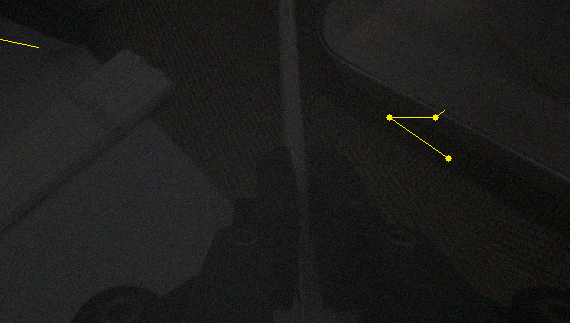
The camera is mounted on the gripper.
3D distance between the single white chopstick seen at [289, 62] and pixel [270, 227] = 7.6 centimetres
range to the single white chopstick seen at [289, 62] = 13.3 centimetres
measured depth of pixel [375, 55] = 16.6 centimetres
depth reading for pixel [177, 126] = 15.7 centimetres
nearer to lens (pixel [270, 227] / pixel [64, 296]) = pixel [270, 227]
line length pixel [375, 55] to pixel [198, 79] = 8.0 centimetres
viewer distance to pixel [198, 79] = 17.0 centimetres
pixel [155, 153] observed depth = 15.2 centimetres
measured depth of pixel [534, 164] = 11.5 centimetres
